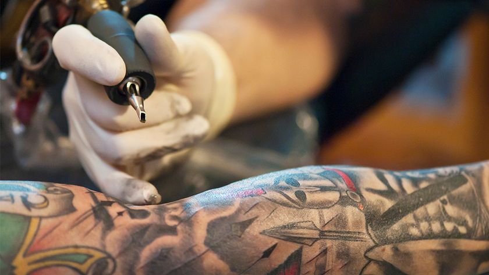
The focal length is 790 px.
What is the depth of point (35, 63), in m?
0.505
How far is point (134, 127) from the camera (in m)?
0.497
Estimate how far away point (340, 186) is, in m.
0.460
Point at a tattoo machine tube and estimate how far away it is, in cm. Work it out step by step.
Pixel: (131, 59)
Edge pixels: (105, 10), (145, 120)
Size in the image = sqrt((145 - 105)^2 + (120 - 10)^2) = 117 px
True size: about 6.7 cm
Depth = focal length * true size / size in the image = 790 * 6.7 / 117 = 45.2 cm
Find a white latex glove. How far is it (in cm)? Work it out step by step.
Pixel: (165, 107)
Edge pixels: (77, 149), (222, 50)
Size in the image = sqrt((222 - 77)^2 + (149 - 50)^2) = 176 px
True size: about 11.2 cm
Depth = focal length * true size / size in the image = 790 * 11.2 / 176 = 50.3 cm
